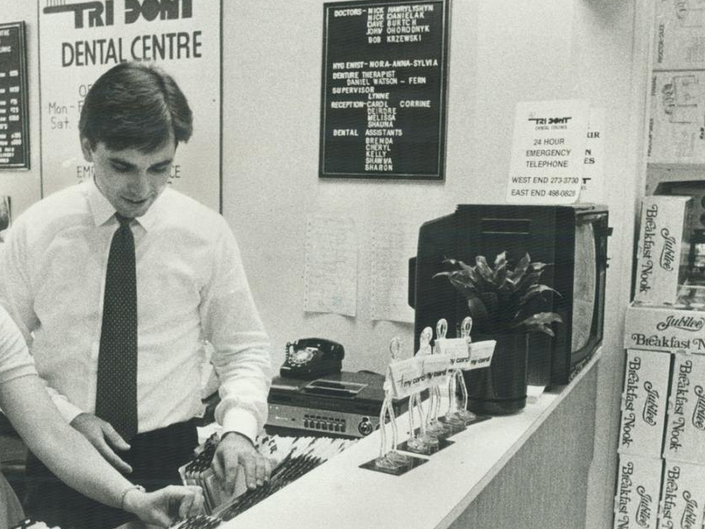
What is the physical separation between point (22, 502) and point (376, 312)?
147 centimetres

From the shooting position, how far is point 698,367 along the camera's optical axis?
8.76 feet

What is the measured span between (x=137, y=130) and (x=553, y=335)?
1.08 m

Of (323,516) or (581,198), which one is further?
(581,198)

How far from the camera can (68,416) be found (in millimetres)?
2047

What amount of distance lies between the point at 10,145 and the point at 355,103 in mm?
1744

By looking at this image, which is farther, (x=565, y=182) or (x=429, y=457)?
(x=565, y=182)

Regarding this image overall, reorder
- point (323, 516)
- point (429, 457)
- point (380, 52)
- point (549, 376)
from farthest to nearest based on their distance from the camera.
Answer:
point (380, 52) → point (549, 376) → point (429, 457) → point (323, 516)

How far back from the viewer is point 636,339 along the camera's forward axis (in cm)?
273

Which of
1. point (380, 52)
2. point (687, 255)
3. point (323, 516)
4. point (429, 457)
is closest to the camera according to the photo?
point (323, 516)

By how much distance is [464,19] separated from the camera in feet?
10.1

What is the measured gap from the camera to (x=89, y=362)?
214 cm

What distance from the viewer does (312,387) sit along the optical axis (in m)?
2.95

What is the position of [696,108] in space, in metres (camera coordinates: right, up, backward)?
(1.14, 0.51, -2.83)

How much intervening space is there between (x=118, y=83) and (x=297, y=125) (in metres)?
1.53

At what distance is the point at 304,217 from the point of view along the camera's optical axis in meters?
3.42

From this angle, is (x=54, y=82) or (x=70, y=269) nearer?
(x=70, y=269)

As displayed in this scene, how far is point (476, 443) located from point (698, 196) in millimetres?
2686

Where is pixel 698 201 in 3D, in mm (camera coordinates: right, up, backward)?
(1568, 283, -3831)

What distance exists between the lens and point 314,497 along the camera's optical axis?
1.29 metres

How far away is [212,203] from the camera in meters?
3.58

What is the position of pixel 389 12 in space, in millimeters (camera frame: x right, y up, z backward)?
(139, 928, -3208)

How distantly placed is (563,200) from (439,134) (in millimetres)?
874
